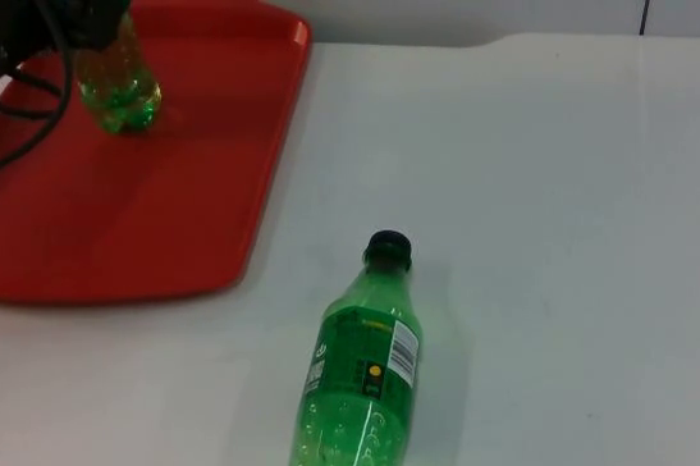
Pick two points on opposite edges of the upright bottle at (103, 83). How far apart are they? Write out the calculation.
Physical span ≈ 5.8 cm
Edges: (80, 93), (147, 65)
Span in the image = √((147 - 80)² + (93 - 65)²) = 73 px
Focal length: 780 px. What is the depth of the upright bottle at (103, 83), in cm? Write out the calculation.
Distance = focal length · physical span / span in the image = 780 · 5.8 / 73 = 62.0 cm
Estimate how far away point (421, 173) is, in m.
0.607
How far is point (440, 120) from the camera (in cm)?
64.9
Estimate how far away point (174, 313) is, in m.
0.527
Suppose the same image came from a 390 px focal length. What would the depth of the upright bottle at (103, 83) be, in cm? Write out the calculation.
Distance = focal length · physical span / span in the image = 390 · 5.8 / 73 = 31.0 cm
